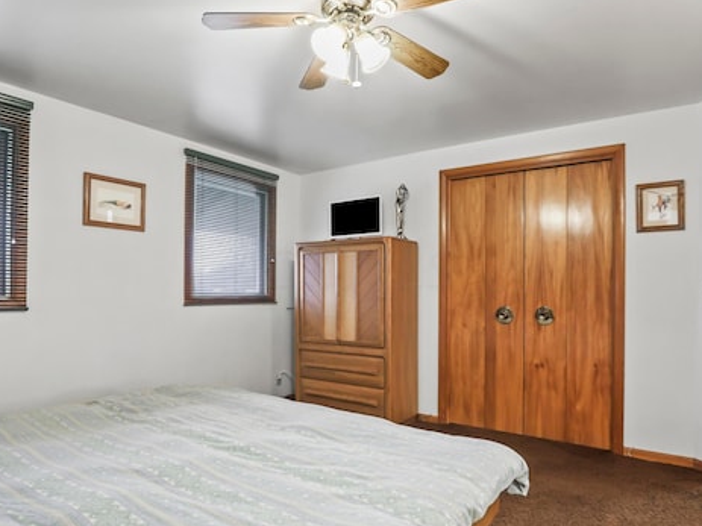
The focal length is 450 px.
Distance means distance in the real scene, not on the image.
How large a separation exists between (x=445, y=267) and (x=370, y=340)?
86 centimetres

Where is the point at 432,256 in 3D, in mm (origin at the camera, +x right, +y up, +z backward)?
(691, 50, -3770)

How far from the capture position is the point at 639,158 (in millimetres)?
2981

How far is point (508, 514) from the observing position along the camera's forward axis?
2.17 metres

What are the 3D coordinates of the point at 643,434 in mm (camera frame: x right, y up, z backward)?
(1926, -1127, -2907)

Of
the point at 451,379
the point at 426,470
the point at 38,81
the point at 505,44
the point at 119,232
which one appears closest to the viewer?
the point at 426,470

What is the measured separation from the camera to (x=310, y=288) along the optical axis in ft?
12.8

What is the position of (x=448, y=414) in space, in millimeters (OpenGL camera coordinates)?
(796, -1241, -3650)

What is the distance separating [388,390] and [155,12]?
2.75m

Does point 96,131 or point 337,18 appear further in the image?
point 96,131

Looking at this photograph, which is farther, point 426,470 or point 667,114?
point 667,114

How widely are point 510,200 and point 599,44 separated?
1.46 m

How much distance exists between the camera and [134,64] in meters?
2.36

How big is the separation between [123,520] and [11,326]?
1953 millimetres

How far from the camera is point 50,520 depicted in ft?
3.71

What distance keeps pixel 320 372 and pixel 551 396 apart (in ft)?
5.92

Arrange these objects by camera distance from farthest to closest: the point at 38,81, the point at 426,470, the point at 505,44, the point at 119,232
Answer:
1. the point at 119,232
2. the point at 38,81
3. the point at 505,44
4. the point at 426,470

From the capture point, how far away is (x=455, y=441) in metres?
1.77

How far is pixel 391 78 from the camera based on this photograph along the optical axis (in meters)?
2.50

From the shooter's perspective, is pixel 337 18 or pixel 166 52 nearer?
pixel 337 18

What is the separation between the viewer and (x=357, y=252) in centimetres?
364

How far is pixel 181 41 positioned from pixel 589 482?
10.4 feet

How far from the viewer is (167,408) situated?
88.3 inches
